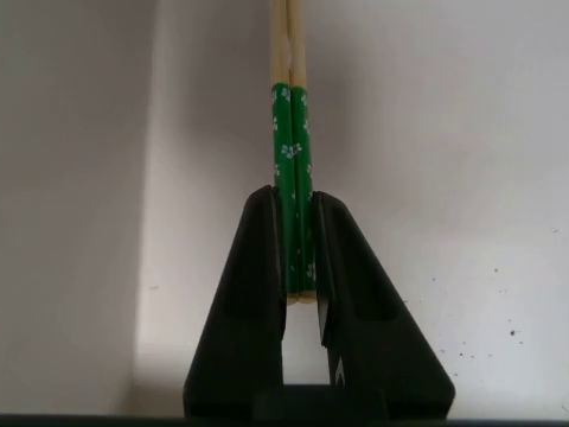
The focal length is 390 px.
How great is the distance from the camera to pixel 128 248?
20.8cm

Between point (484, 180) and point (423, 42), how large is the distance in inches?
3.10

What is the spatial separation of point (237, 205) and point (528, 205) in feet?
0.507

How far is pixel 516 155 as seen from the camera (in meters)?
0.207

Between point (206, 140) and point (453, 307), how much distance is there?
0.542ft

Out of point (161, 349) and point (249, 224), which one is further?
point (161, 349)

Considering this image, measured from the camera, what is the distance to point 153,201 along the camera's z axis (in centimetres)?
21.4

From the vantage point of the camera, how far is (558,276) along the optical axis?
21.5 centimetres

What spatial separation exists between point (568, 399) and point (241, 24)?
0.274m

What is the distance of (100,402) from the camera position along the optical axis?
0.203m

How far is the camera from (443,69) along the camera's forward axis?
203 mm

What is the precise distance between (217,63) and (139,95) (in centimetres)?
4.4

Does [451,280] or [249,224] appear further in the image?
[451,280]

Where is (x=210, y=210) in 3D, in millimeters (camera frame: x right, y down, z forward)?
(-42, -2, 218)

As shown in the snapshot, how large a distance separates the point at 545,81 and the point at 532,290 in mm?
110

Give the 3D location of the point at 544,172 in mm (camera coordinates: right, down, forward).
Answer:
(135, -21, 207)

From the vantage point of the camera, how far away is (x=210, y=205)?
21.7 cm

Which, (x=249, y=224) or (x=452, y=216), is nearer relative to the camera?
(x=249, y=224)

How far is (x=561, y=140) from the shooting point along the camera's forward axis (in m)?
0.204

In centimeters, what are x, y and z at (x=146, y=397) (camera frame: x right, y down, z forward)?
(-8.6, 11.4, 23.6)

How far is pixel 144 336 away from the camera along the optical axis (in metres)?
0.228
